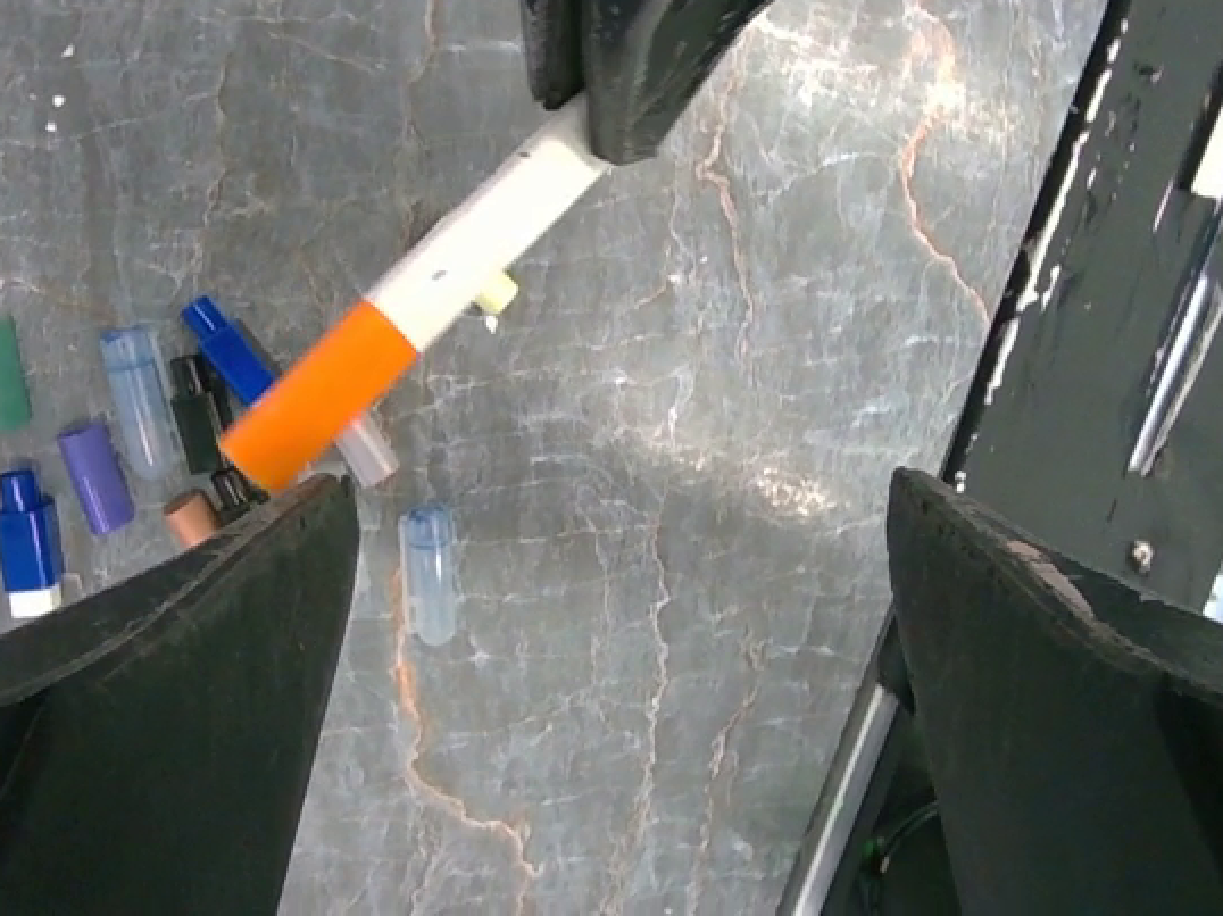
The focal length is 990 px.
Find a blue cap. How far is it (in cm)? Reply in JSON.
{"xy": [23, 519], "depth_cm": 27.2}
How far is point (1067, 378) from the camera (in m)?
0.338
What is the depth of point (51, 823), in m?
0.069
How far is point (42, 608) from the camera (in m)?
0.279
